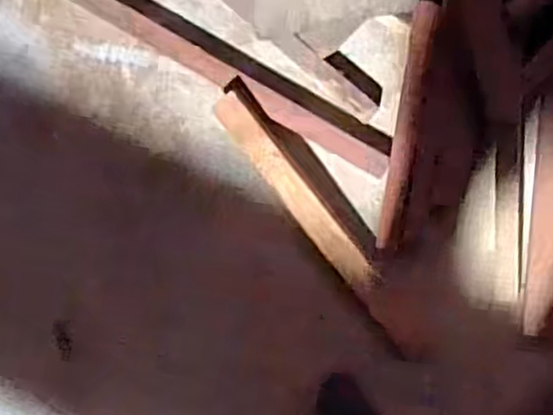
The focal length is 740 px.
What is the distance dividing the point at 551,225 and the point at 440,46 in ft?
0.953

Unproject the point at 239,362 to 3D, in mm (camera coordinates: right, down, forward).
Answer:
(-58, 258, 1274)

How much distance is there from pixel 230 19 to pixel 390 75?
0.881 feet

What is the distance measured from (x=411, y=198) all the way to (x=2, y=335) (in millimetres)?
732

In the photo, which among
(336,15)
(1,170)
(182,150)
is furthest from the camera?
(1,170)

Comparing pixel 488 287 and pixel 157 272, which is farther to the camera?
pixel 157 272

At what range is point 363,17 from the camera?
1.032m

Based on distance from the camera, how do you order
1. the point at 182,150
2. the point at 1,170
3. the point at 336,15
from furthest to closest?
1. the point at 1,170
2. the point at 182,150
3. the point at 336,15

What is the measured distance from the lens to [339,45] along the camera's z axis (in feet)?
3.503

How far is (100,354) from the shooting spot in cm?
133.1

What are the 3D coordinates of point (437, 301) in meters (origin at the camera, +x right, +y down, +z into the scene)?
(0.230, 0.133, 1.049)

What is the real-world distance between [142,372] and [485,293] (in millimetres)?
618

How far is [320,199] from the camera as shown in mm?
1084

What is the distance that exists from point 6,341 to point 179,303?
28.7 centimetres

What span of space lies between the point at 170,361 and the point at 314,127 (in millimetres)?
505

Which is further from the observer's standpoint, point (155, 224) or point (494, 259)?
point (155, 224)

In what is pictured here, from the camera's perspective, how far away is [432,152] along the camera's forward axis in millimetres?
1039

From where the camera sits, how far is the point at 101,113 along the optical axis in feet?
3.904

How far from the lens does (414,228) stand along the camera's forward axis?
3.477 feet

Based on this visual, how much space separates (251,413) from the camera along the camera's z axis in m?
1.243

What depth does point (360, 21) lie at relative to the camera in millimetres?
1039

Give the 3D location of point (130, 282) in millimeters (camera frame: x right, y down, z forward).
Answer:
(-249, 128, 1337)

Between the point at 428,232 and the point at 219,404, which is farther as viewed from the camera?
the point at 219,404
